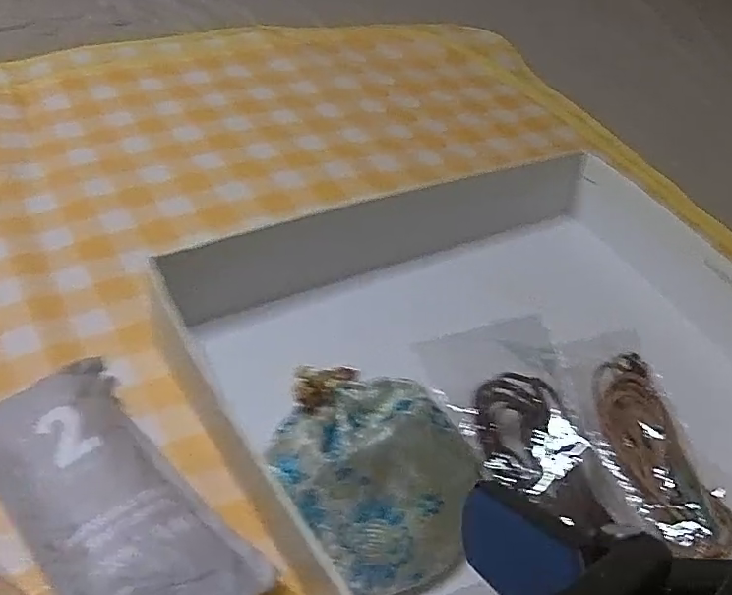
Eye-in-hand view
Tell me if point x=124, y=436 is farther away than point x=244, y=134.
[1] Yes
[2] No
[2] No

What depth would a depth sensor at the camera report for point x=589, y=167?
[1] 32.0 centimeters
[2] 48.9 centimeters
[2] 48.9 centimeters

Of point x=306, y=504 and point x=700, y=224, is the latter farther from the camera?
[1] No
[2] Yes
[2] Yes

